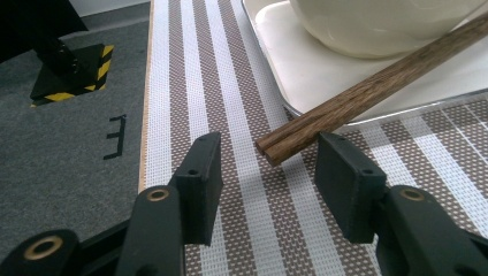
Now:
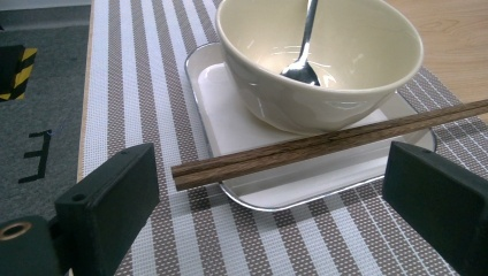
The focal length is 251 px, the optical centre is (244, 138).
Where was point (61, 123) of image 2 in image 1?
[133, 108]
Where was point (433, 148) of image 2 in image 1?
out of view
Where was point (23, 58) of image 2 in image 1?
[103, 54]
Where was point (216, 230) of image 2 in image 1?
hidden
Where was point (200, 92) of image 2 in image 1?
[260, 33]
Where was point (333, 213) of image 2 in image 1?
[417, 140]
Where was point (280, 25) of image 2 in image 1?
out of view
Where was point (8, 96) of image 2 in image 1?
[93, 87]
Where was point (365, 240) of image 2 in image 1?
[463, 169]
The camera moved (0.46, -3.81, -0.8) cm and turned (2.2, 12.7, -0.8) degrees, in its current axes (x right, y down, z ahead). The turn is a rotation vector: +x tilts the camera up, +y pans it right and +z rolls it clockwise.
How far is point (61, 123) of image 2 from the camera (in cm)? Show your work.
In image 1: (133, 108)
Lens distortion: small
With the camera's turn undone = (133, 108) rotated by (-2.2, -12.7, 0.8) degrees = (59, 112)
Parallax in y = 112 - 123 = -11 px
Pixels from centre = 112 - 138 = -26 px
Depth = (focal length × move down - pixels from centre × move ahead) / parallax = (251 × (-3.81) - (-26) × (-0.8)) / (-11) = (-956.31 - 20.8) / (-11) = -977.11 / (-11) = 88.8 cm
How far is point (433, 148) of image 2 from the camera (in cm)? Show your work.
In image 1: out of view, so can't triangulate
Depth ≈ 16.0 cm
